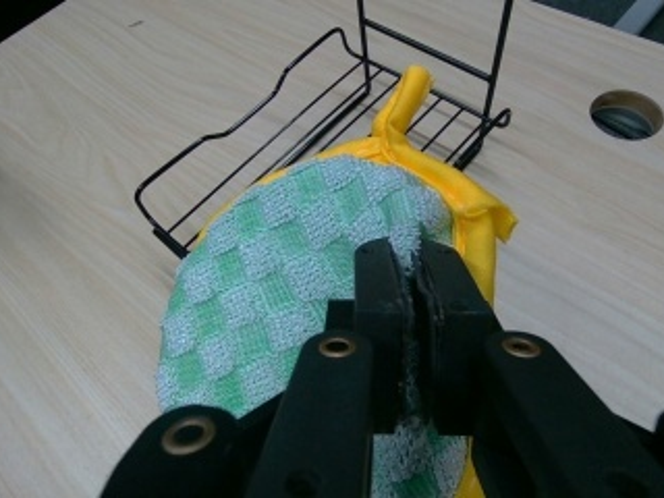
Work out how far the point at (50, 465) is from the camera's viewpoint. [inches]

The depth is 11 inches.

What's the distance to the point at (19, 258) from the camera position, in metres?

Its depth is about 0.35 metres.

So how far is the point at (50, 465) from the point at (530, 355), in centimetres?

I get 30 centimetres.

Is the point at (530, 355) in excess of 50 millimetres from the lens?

yes

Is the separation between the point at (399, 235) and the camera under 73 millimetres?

no

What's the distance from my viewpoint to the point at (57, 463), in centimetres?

About 27 centimetres from the camera.

